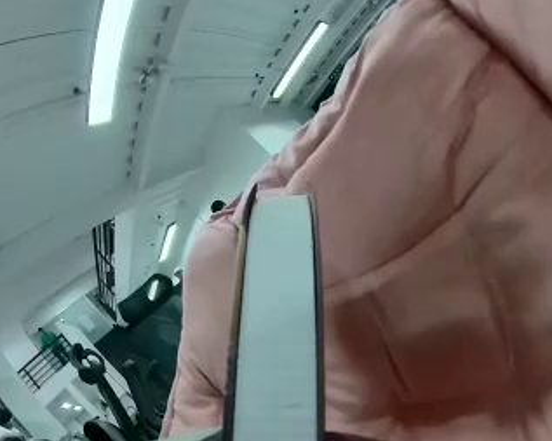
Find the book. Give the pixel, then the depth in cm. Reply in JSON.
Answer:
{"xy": [274, 382], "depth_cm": 7.3}

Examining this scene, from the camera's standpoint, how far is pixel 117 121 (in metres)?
2.647

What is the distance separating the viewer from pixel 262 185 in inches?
13.71

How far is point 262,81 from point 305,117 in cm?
122.7

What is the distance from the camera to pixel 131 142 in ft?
9.967

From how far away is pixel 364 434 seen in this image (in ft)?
0.646

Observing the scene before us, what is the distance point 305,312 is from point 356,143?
195 millimetres

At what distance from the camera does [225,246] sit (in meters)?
0.404

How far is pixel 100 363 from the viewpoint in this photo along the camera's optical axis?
985 mm

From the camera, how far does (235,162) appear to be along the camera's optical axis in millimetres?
4017

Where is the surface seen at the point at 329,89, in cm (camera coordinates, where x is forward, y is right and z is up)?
(519.1, 101.3, 258.4)

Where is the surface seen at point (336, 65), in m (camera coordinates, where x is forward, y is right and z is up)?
(4.882, 1.087, 2.944)

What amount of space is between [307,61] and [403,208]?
15.766ft

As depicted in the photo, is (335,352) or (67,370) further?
(67,370)

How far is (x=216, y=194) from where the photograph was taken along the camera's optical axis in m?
4.371

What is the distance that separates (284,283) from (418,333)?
0.179 m

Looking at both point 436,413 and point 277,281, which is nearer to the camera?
point 277,281

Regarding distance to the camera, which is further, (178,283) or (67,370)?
(67,370)
